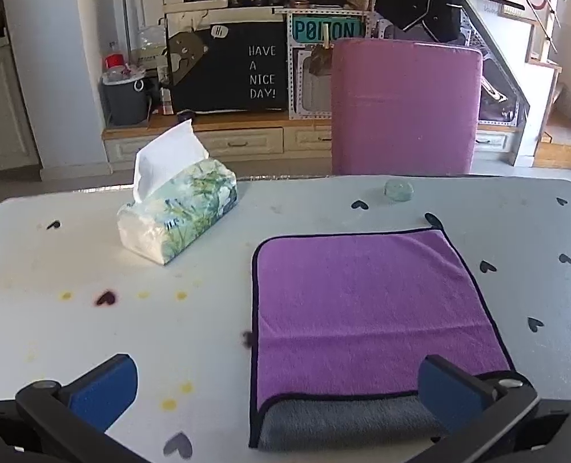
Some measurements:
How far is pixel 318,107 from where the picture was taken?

Roughly 86.4 inches.

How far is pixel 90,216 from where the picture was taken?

Roughly 26.3 inches.

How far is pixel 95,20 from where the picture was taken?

Roughly 77.1 inches.

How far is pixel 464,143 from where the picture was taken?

Roughly 81.9 inches.

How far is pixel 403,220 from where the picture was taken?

Roughly 25.9 inches.

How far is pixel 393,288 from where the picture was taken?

Roughly 21.0 inches.

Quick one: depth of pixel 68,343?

Around 18.1 inches.

